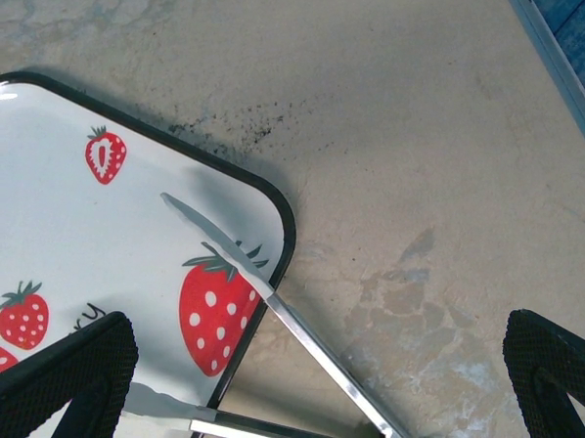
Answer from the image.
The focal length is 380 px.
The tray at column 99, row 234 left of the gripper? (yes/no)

yes

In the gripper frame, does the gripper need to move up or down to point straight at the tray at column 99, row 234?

down

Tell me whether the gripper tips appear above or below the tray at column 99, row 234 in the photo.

below

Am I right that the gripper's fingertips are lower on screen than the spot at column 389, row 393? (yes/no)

no

